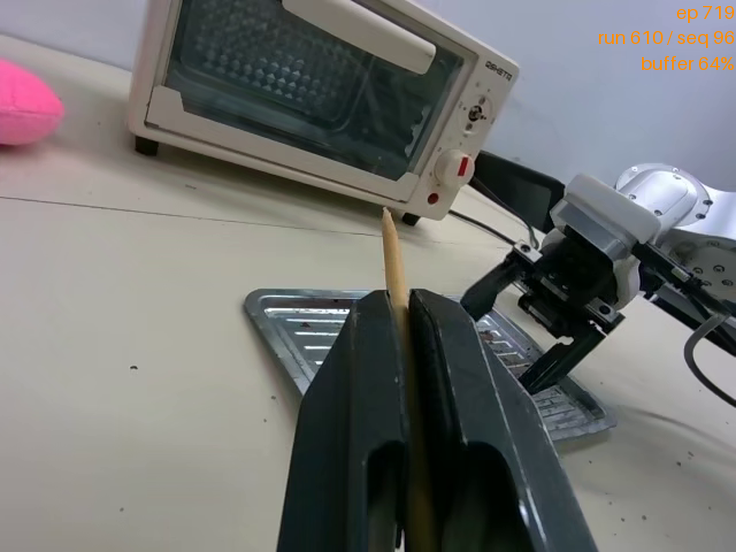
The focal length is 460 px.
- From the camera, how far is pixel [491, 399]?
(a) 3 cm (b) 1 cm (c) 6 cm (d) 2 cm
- c
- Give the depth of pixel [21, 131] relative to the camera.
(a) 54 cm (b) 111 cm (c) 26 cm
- c
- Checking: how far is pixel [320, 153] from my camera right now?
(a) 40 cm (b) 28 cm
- a
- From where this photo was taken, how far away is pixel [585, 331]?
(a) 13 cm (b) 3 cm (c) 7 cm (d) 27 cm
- d
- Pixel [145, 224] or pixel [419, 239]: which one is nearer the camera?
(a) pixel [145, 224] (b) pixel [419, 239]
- a
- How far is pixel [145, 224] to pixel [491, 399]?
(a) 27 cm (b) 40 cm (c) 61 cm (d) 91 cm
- a
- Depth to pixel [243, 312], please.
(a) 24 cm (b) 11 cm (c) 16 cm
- a
